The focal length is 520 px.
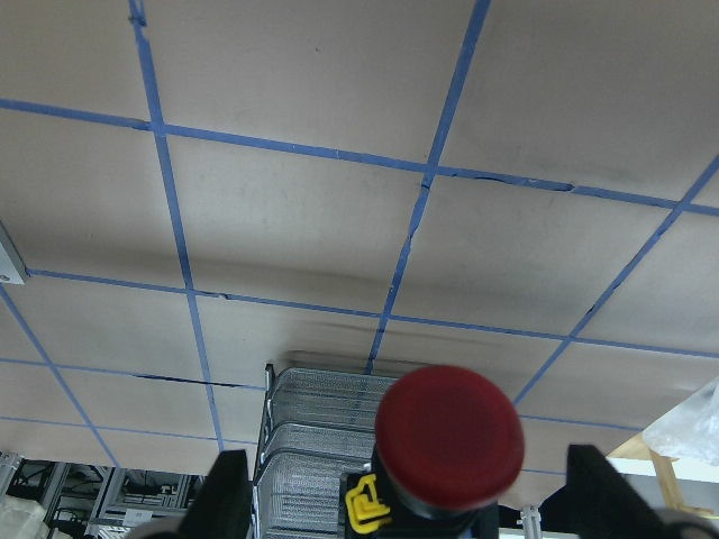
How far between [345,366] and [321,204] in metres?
0.32

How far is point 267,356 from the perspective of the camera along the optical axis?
2.429ft

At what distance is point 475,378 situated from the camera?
0.492ft

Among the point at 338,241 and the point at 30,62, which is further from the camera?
the point at 338,241

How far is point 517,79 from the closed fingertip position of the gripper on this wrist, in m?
0.33

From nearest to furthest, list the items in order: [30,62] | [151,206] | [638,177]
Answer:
[30,62] < [638,177] < [151,206]

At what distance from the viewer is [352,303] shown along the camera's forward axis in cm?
63.1

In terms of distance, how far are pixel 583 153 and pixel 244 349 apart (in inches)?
19.73

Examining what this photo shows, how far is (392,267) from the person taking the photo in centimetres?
57.6

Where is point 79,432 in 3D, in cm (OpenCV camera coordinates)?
(-54.8, 31.2, 100.6)

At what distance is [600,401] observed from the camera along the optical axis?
2.609 feet

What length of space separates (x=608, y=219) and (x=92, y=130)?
0.48 metres

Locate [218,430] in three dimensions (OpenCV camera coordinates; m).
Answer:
(-0.266, 0.294, 0.961)

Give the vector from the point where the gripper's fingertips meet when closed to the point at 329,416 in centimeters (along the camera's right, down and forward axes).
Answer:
(-6.0, 15.2, 59.6)

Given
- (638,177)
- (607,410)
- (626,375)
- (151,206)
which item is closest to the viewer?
(638,177)

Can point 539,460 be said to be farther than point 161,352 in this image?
Yes

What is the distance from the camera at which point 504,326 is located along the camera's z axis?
0.65m

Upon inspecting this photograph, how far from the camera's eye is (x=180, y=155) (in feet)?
1.54

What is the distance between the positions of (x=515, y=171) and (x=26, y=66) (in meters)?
0.41

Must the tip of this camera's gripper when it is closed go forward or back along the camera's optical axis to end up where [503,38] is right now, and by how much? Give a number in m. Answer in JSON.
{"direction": "forward", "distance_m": 0.212}

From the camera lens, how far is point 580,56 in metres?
0.38

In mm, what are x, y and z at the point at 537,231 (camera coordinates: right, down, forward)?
(175, -40, 521)

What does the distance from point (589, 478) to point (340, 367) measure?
0.64 meters

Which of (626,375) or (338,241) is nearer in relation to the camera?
(338,241)

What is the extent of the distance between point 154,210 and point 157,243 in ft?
0.17

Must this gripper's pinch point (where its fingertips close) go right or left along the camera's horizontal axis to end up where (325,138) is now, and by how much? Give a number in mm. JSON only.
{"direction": "left", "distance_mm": 44}

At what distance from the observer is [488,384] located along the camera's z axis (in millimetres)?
149
